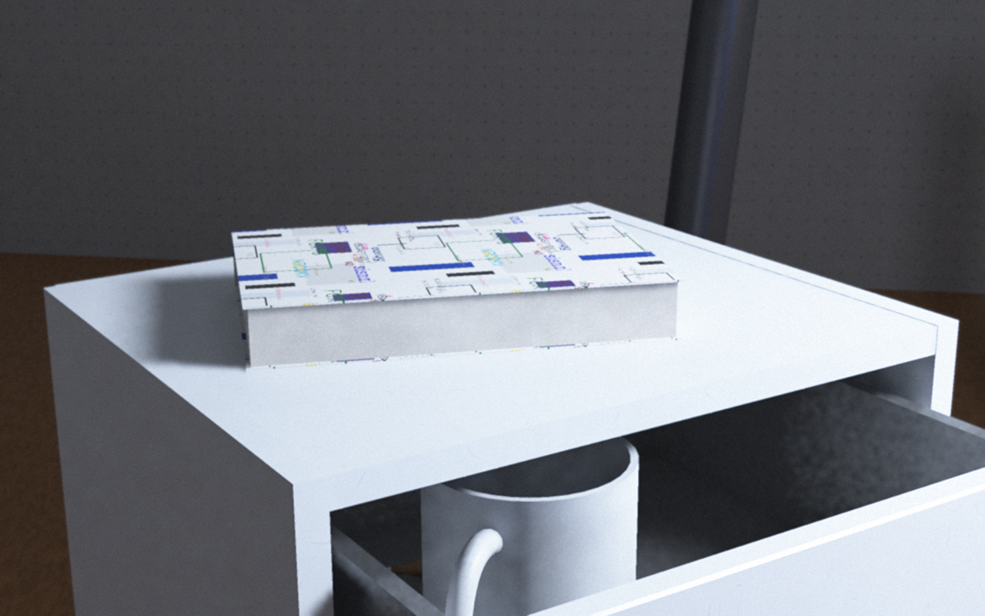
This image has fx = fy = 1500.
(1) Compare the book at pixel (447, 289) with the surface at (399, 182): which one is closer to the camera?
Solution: the book at pixel (447, 289)
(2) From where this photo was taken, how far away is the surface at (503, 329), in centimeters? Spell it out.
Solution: sixty-two centimetres
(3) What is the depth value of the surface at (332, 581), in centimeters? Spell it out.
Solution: fifty-three centimetres
